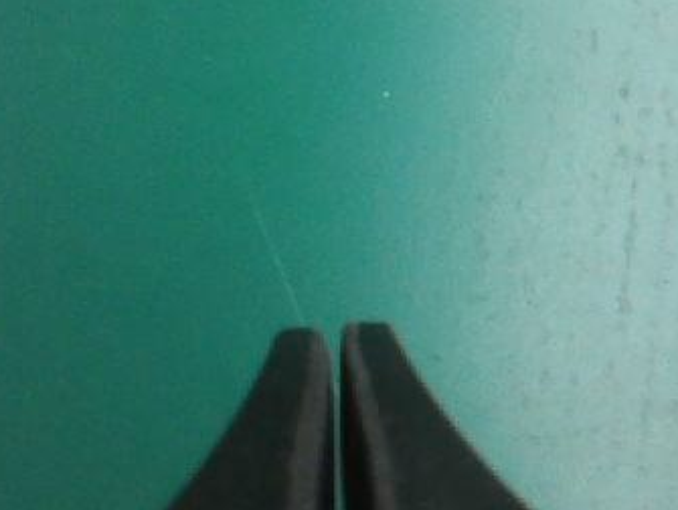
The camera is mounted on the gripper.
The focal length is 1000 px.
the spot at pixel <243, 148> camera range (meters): 0.350
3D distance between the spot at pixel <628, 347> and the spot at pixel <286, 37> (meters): 0.157
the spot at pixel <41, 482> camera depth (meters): 0.339
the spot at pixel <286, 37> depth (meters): 0.355
